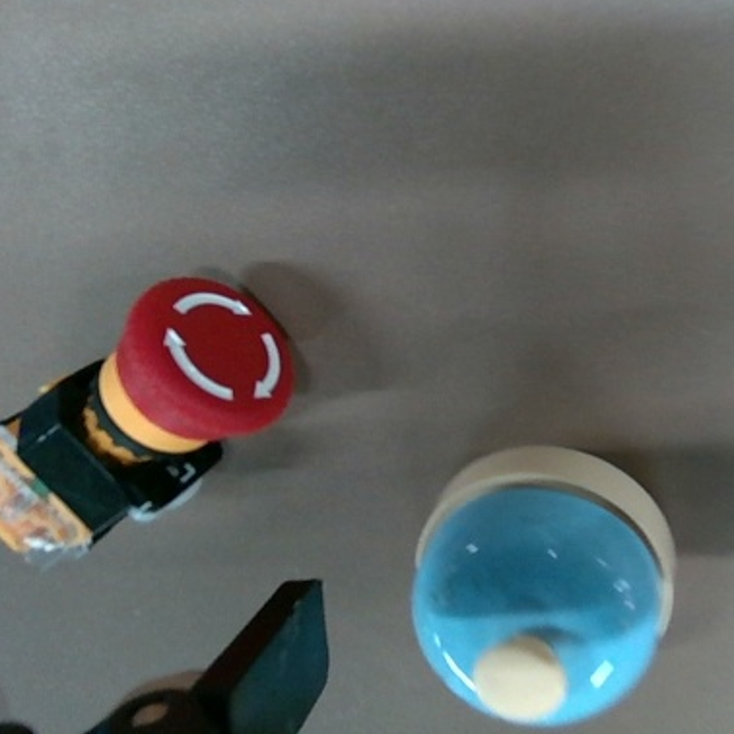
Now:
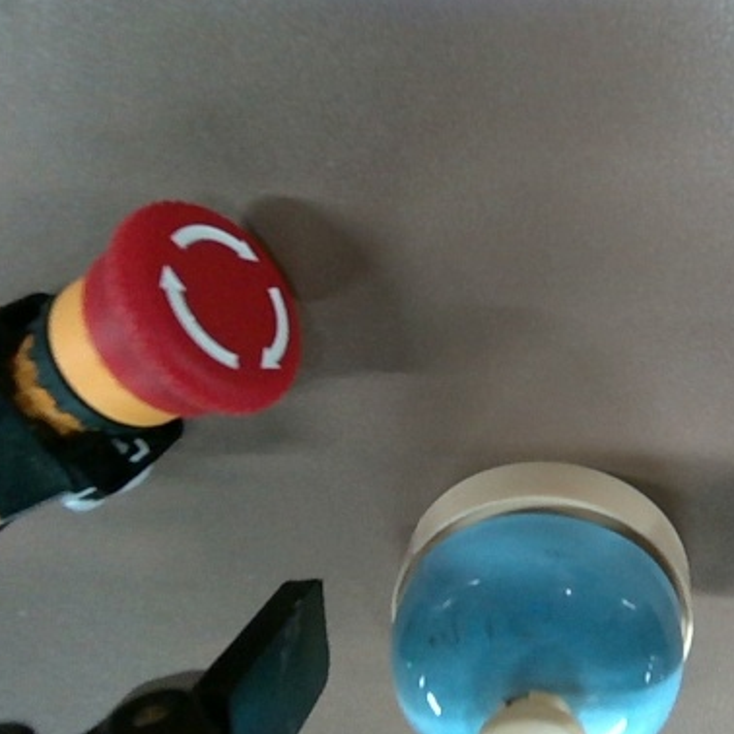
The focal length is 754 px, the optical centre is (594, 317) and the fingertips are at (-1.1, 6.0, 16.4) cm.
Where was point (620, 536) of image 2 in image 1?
[595, 505]
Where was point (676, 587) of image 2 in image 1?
[650, 548]
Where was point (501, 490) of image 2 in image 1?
[490, 472]
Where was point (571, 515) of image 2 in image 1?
[551, 488]
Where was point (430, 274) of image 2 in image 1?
[406, 306]
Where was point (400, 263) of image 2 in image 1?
[378, 300]
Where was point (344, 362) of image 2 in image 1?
[338, 385]
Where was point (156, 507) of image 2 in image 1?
[215, 517]
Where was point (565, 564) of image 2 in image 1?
[547, 529]
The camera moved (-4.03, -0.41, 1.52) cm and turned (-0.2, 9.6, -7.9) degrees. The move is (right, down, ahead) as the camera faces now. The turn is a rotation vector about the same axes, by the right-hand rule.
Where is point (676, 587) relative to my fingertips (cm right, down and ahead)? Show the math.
In image 1: (650, 548)
Lens distortion: small
Corrected for the turn = (650, 548) rotated by (0.2, -9.6, 7.9) degrees = (491, 543)
Parallax in x = 491 − 676 = -185 px
Pixels from centre = 491 − 594 = -103 px
Depth = (focal length × move right − pixels from centre × move ahead) / parallax = (754 × (-4.03) − (-103) × 1.52) / (-185) = (-3038.62 − (-156.56)) / (-185) = -2882.06 / (-185) = 15.6 cm
Right of the camera = (x − centre x) × depth / focal length = (676 − 594) × 15.6 / 754 = 1.7 cm
Down from the camera = (y − centre y) × depth / focal length = (587 − 317) × 15.6 / 754 = 5.6 cm
From the fingertips = (right, down, depth) − fingertips = (1.7, 5.6, 15.6) − (-1.1, 6.0, 16.4) = (2.8, -0.4, -0.8) cm
Between the fingers? maybe
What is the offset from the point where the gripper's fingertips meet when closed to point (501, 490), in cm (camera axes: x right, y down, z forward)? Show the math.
In image 1: (490, 472)
Lens distortion: small
Corrected for the turn = (490, 472) rotated by (0.2, -9.6, 7.9) degrees = (336, 450)
Parallax in x = 336 − 501 = -165 px
Pixels from centre = 336 − 594 = -258 px
Depth = (focal length × move right − pixels from centre × move ahead) / parallax = (754 × (-4.03) − (-258) × 1.52) / (-165) = (-3038.62 − (-392.16)) / (-165) = -2646.46 / (-165) = 16.0 cm
Right of the camera = (x − centre x) × depth / focal length = (501 − 594) × 16.0 / 754 = -2.0 cm
Down from the camera = (y − centre y) × depth / focal length = (490 − 317) × 16.0 / 754 = 3.7 cm
From the fingertips = (right, down, depth) − fingertips = (-2.0, 3.7, 16.0) − (-1.1, 6.0, 16.4) = (-0.9, -2.3, -0.4) cm
Between the fingers? no
